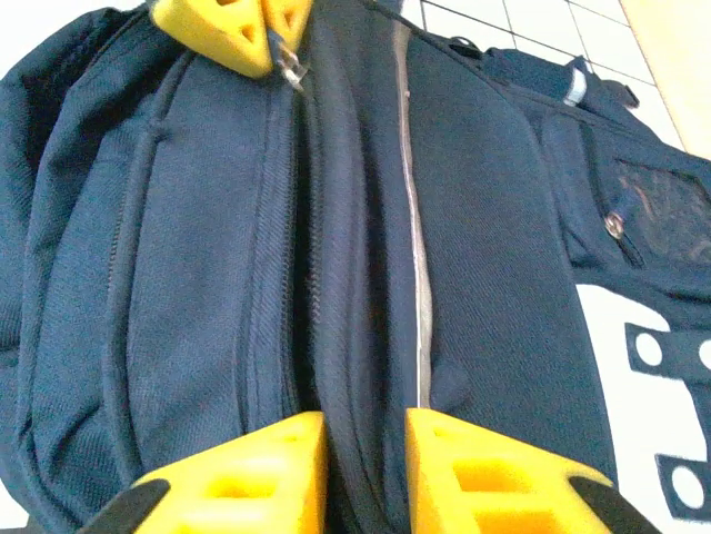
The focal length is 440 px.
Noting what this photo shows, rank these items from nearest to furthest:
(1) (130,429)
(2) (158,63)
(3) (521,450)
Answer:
(3) (521,450) → (1) (130,429) → (2) (158,63)

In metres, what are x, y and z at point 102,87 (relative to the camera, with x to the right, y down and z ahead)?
(-0.089, -0.065, 0.153)

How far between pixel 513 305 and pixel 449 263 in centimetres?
3.3

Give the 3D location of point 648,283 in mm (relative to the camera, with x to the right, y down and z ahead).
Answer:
(156, 6, 231)

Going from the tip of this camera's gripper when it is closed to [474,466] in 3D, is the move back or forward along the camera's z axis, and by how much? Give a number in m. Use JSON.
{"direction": "back", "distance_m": 0.023}

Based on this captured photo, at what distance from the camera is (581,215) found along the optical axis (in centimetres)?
23.7

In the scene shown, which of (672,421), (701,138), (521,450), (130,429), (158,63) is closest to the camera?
(521,450)

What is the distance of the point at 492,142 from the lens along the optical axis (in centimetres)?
21.7

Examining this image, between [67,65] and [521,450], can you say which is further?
[67,65]

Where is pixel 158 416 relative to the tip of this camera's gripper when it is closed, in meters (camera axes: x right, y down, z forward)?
(-0.052, 0.002, 0.018)

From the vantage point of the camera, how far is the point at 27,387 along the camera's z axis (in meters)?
0.12

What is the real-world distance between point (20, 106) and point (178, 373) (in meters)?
0.12

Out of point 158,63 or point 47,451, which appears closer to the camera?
point 47,451

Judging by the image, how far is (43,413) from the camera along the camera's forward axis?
0.384 ft

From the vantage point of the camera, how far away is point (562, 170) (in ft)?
0.82

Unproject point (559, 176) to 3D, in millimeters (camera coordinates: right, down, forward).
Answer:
(116, -54, 248)

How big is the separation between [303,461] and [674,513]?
7.30 inches

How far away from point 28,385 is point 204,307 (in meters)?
0.05

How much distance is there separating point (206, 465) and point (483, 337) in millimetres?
127

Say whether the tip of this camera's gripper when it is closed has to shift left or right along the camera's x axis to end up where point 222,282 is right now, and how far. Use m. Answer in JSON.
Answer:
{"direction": "left", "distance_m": 0.041}

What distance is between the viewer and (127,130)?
0.519 feet

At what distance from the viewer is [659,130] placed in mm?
448

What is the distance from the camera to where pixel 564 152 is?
0.843ft

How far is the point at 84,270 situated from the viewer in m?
0.13

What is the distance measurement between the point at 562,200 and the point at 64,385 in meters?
0.24

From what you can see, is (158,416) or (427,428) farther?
(158,416)

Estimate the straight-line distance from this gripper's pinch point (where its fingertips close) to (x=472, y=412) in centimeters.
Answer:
7.8
